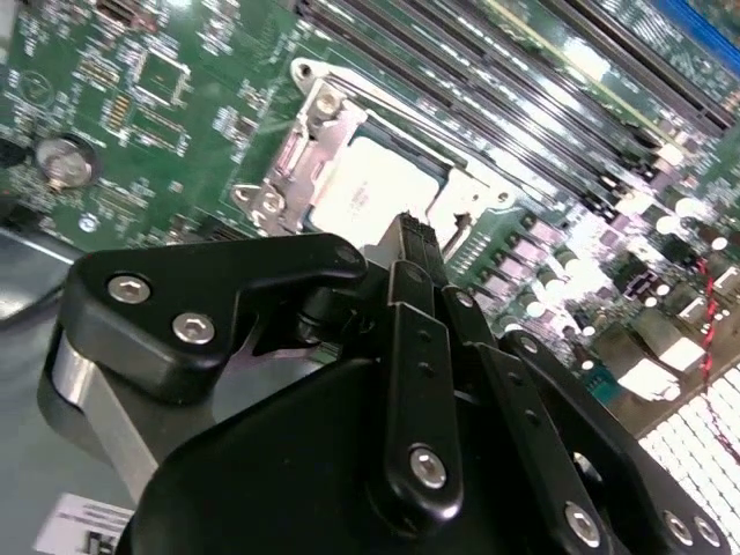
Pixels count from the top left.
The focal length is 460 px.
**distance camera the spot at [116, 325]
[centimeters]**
6.8

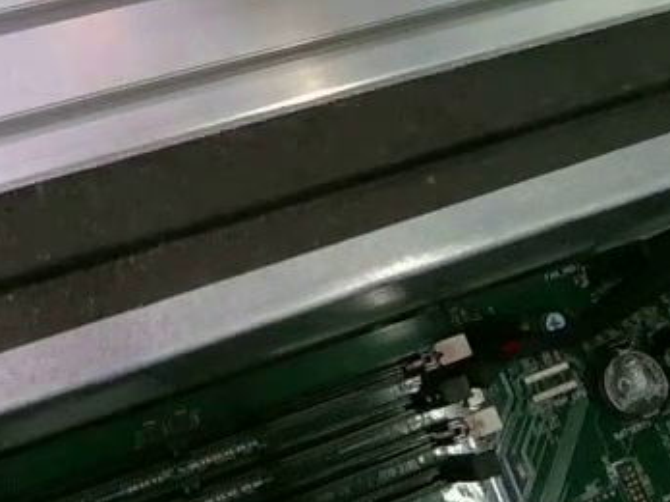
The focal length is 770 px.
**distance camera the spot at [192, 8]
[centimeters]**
26.9

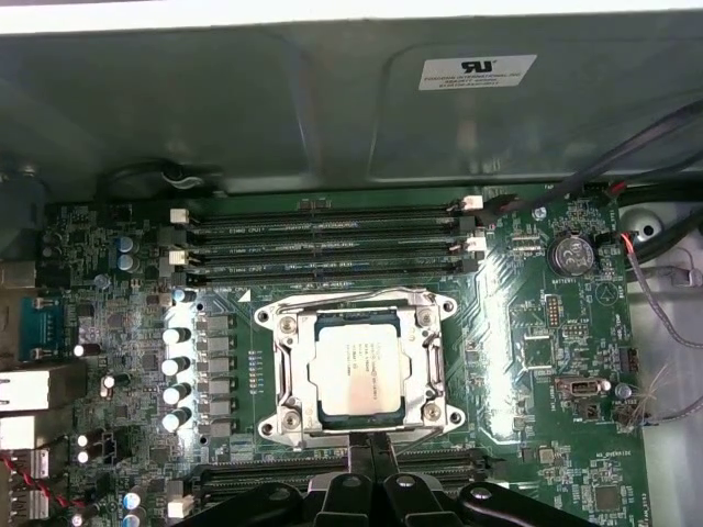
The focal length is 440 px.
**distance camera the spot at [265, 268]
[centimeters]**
22.1

